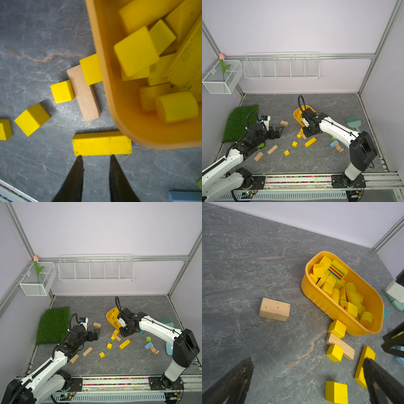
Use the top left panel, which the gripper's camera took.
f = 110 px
Q: In 3D, how far are the fingertips from the long yellow block at (101, 145), in centimetres? A rough figure will do.
A: 8
